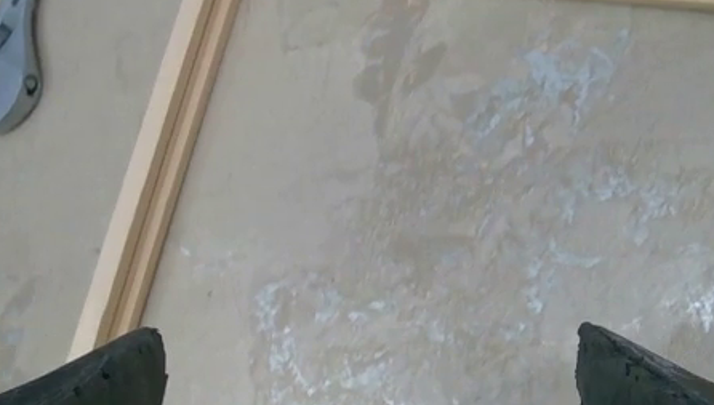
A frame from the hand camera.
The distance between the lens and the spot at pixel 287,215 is 13.5 in.
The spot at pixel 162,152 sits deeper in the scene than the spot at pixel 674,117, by 3.5 in.
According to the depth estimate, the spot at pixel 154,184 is 14.4 in from the camera.
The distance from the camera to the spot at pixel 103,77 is 16.2 in.
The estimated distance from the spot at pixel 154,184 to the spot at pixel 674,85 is 10.0 in.
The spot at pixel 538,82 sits 11.9 in from the camera.
